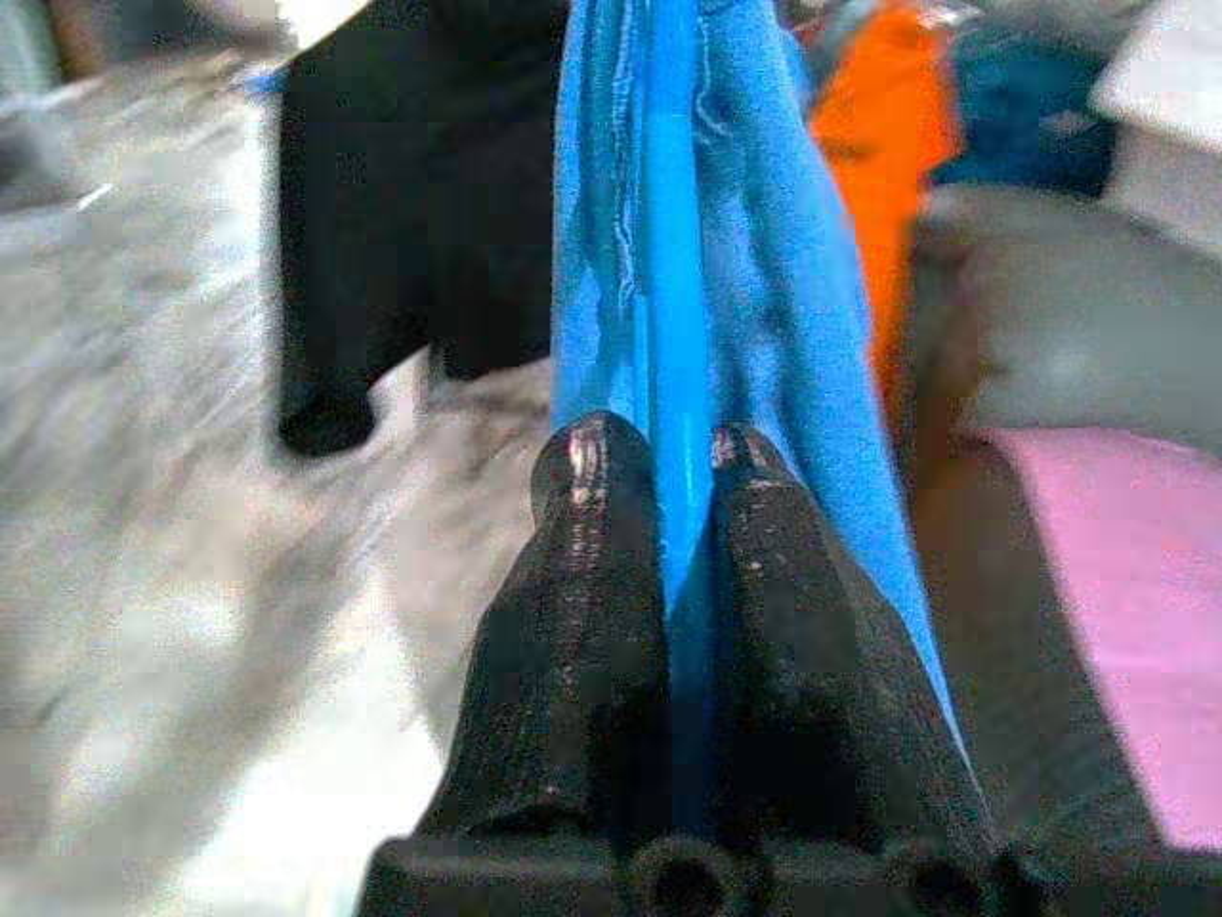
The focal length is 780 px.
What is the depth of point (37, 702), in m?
0.864
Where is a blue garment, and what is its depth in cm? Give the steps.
Location: (673, 161)
Opposite edges: (555, 405), (867, 340)
Apparent size = sqrt((867 - 555)^2 + (405 - 340)^2) = 319 px
Physical size: about 4.9 cm
Depth = focal length * physical size / apparent size = 780 * 4.9 / 319 = 12.0 cm
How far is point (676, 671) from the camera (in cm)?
6.9
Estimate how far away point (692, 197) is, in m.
0.111
